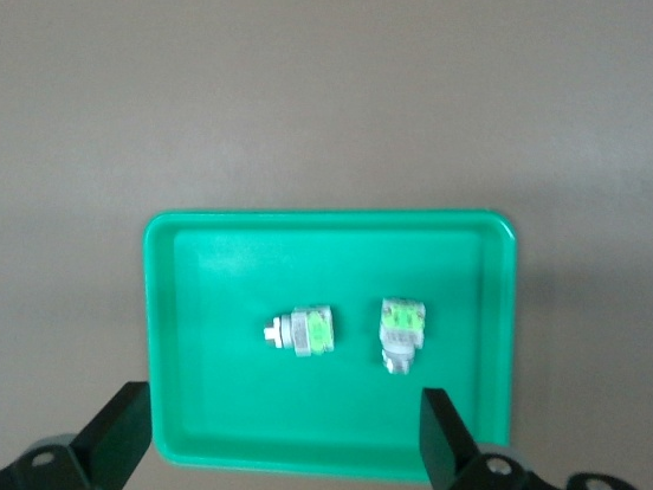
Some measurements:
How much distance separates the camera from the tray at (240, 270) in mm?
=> 447
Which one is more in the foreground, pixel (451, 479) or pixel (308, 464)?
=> pixel (451, 479)
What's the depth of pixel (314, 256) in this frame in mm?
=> 439
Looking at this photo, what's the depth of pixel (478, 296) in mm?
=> 429
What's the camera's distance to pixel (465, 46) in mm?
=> 407
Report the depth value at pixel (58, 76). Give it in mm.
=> 440
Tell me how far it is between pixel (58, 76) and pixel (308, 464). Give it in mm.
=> 452
